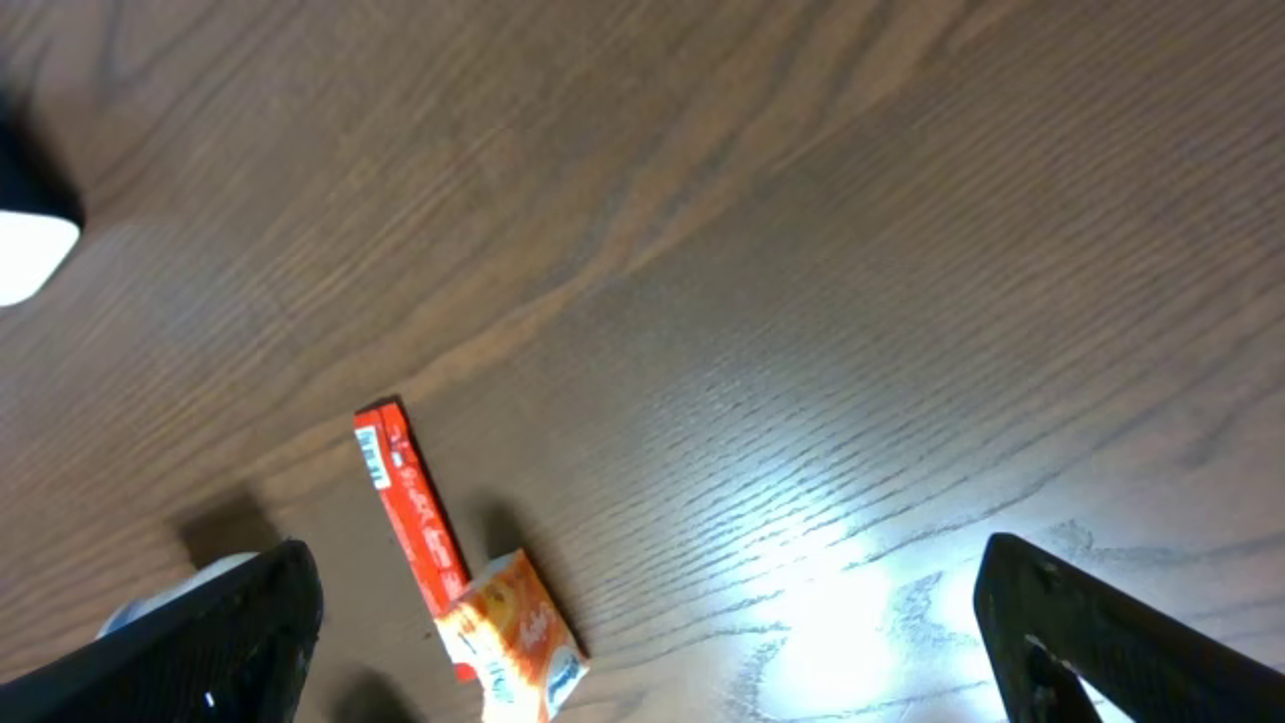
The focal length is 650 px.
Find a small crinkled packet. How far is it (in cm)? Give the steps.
Position in the image: (506, 633)
Edge pixels: (473, 668), (560, 618)
Span in the image = √((560 - 473)² + (668 - 618)²) = 100 px
Actual span ≈ 5.0 cm
Depth = focal length · actual span / span in the image = 650 · 5.0 / 100 = 32.5 cm
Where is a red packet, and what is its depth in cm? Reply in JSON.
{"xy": [398, 472], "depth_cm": 33.7}
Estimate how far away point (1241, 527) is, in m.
0.242
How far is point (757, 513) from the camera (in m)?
0.295
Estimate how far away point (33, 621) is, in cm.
47.6
